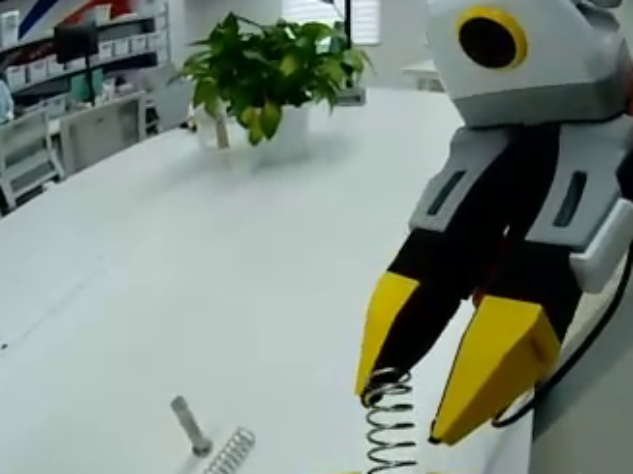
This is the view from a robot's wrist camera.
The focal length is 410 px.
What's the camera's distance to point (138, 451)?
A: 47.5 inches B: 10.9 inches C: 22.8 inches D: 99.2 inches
B

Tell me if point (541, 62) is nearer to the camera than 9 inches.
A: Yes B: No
A

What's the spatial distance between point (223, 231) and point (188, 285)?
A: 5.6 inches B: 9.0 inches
A

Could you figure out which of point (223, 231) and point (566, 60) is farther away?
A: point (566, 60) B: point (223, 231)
B

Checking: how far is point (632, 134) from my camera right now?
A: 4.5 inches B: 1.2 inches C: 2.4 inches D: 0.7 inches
A

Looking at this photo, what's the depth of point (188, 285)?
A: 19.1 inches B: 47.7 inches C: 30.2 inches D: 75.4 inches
A

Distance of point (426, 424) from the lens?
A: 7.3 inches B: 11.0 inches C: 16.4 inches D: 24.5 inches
B

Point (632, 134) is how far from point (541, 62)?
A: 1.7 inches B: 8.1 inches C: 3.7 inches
A

